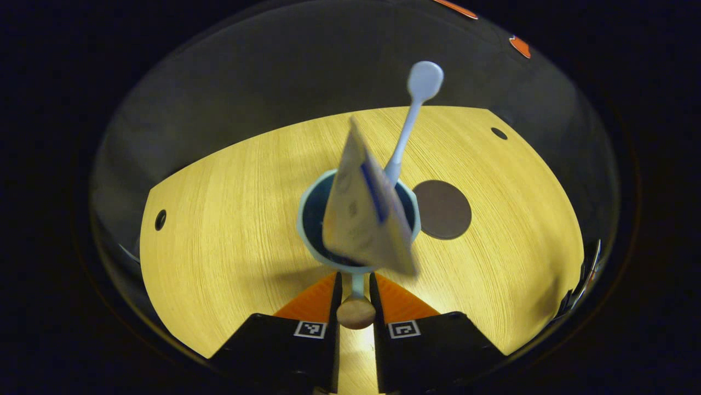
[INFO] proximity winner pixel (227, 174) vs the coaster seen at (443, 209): coaster seen at (443, 209)
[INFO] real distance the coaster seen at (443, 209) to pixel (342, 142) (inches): 8.6
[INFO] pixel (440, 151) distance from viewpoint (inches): 11.5
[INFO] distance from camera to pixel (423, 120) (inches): 13.5
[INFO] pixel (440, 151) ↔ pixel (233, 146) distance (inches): 17.6
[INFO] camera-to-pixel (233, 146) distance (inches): 12.7
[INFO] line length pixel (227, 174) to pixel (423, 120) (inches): 17.5
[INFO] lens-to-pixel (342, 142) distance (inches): 12.1
